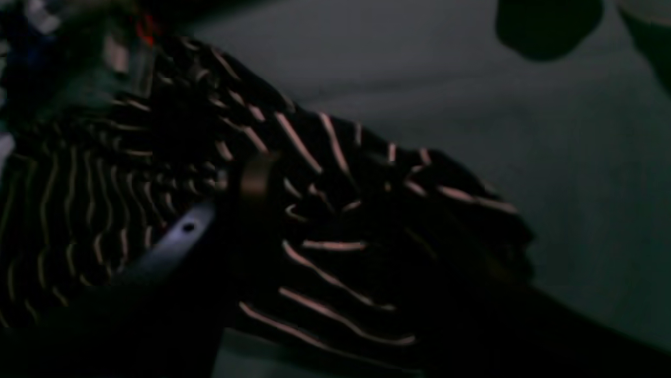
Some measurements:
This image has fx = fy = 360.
- the point at 557,23 camera distance: 25.2 centimeters.
- the point at 249,6 camera distance: 37.7 centimeters.
- the point at 522,143 camera distance: 23.3 centimeters.
- the point at 662,305 camera distance: 18.3 centimeters.
